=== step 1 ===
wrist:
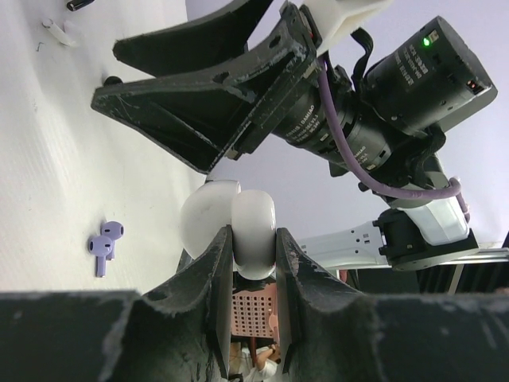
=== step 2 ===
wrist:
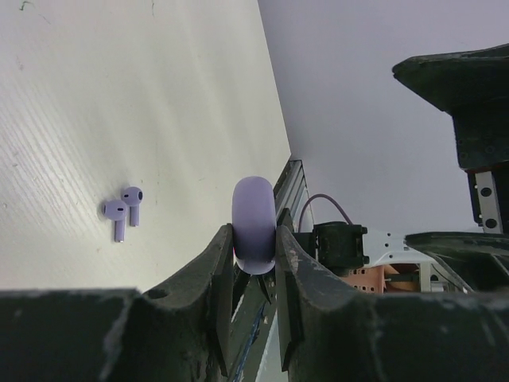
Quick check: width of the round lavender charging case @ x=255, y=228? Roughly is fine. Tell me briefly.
Roughly 20 mm.
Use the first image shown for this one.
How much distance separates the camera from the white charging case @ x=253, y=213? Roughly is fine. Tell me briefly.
Close to 133 mm.
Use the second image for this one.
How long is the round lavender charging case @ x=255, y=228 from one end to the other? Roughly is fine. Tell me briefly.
Maybe 47 mm.
